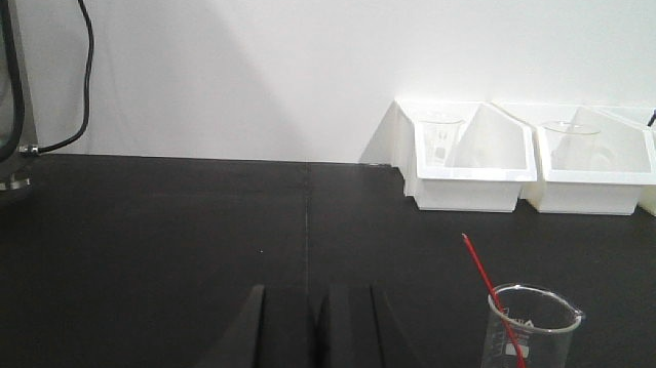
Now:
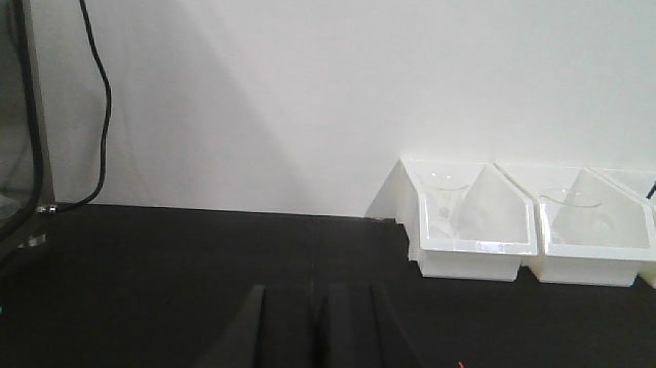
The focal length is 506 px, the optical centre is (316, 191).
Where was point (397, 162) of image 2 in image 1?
[392, 103]
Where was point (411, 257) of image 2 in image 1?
[407, 193]
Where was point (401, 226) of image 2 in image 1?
[396, 169]
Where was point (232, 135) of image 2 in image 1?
[221, 78]
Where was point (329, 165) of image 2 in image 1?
[321, 108]
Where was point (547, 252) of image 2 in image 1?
[547, 178]
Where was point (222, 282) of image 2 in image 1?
[213, 216]
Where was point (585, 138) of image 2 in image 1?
[582, 75]
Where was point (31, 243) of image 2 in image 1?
[13, 185]
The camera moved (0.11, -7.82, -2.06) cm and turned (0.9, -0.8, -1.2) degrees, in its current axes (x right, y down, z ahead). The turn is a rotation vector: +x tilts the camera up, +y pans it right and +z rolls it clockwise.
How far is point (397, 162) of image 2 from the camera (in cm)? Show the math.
In image 1: (392, 103)
Lens distortion: small
Without the rotation = (392, 103) rotated by (-0.9, 0.8, 1.2) degrees = (401, 113)
Shift in y = 113 - 162 = -49 px
Pixels from centre = 113 - 191 = -78 px
Depth = (focal length × move down - pixels from centre × move ahead) / shift = (506 × (-7.82) - (-78) × (-2.06)) / (-49) = (-3956.92 - 160.68) / (-49) = -4117.6 / (-49) = 84.0 cm
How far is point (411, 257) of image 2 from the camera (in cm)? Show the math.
In image 1: (407, 193)
Lens distortion: small
Without the rotation = (407, 193) rotated by (-0.9, 0.8, 1.2) degrees = (414, 203)
Shift in y = 203 - 257 = -54 px
Pixels from centre = 203 - 191 = 12 px
Depth = (focal length × move down - pixels from centre × move ahead) / shift = (506 × (-7.82) - 12 × (-2.06)) / (-54) = (-3956.92 - (-24.72)) / (-54) = -3932.2 / (-54) = 72.8 cm
